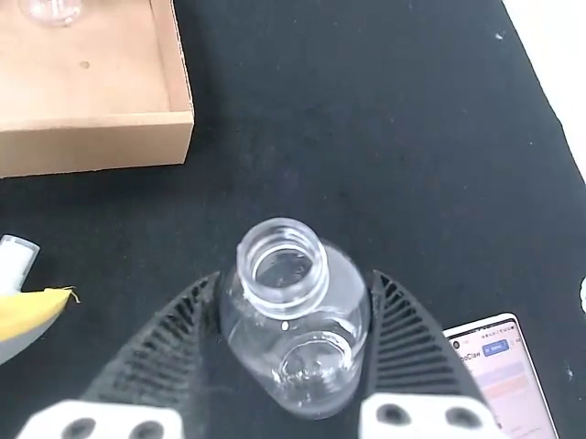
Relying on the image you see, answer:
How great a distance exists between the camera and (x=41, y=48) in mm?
256

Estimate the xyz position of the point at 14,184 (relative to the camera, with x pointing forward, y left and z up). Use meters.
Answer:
(0.232, 0.152, 0.017)

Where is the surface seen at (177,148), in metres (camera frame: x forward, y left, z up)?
(0.250, 0.066, 0.040)

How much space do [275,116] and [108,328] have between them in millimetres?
172

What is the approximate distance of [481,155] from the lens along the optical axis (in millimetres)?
344

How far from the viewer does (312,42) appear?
1.057 ft

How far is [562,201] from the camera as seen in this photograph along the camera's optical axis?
0.358m

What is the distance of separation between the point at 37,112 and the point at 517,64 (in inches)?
15.62

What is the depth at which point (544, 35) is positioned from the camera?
0.407 meters

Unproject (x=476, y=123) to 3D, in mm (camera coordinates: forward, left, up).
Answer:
(353, -160, 78)

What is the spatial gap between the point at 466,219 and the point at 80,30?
301mm

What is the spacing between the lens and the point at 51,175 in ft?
0.789

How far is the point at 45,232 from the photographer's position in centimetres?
23.0

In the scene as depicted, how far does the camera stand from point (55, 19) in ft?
0.860

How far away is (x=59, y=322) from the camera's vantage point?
22.2 cm

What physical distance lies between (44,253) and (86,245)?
0.069 feet

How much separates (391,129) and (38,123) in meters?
0.236

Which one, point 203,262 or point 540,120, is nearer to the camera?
point 203,262

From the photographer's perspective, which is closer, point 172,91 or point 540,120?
point 172,91

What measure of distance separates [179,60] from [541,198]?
1.009ft
